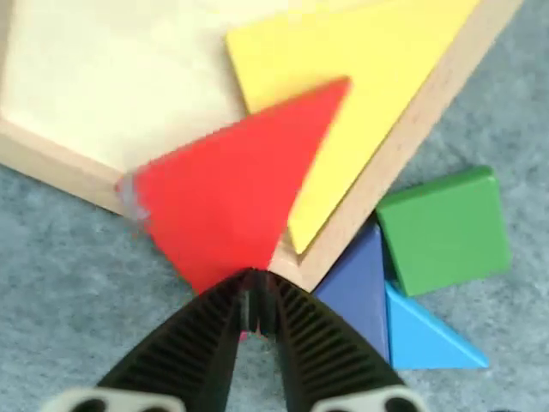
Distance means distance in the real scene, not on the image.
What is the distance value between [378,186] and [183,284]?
76mm

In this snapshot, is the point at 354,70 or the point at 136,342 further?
the point at 136,342

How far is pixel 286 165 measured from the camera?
0.335 ft

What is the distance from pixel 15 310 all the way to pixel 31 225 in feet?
0.126

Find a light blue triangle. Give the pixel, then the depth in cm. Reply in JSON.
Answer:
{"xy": [420, 334], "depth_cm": 13.2}

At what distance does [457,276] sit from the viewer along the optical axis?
0.404ft

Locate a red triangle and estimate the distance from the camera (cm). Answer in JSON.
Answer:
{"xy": [232, 207], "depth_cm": 11.1}

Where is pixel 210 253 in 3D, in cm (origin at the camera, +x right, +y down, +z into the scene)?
(-2.3, 1.5, 12.1)

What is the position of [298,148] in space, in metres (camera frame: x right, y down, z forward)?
(0.004, -0.015, 0.099)

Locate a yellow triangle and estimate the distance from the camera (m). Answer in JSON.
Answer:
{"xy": [359, 94], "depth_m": 0.097}

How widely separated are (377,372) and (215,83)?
0.266 feet

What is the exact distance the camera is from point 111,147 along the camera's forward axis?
0.112 m

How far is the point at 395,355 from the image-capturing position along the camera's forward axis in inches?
5.40

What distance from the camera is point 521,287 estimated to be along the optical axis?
133 mm

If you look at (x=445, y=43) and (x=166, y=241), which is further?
(x=166, y=241)

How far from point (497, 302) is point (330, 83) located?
0.099 metres

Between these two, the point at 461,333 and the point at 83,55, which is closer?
the point at 83,55

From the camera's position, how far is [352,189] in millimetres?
111

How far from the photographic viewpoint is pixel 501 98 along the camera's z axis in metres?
0.106

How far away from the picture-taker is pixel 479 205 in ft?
0.364

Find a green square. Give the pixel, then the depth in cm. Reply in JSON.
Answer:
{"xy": [442, 227], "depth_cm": 11.5}
